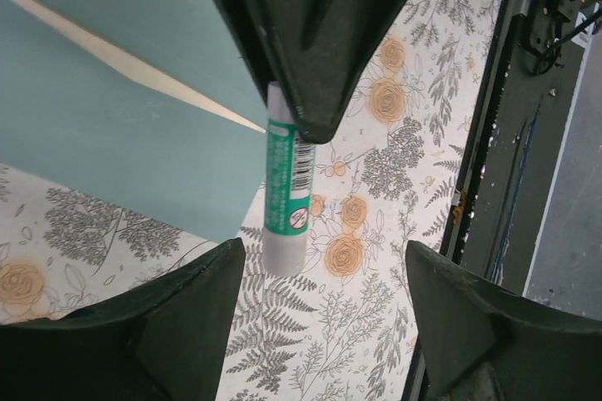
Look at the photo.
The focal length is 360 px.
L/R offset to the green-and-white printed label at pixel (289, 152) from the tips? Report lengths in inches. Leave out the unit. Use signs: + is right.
-0.5

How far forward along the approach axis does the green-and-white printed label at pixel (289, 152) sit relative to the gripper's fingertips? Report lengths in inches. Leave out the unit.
0.8

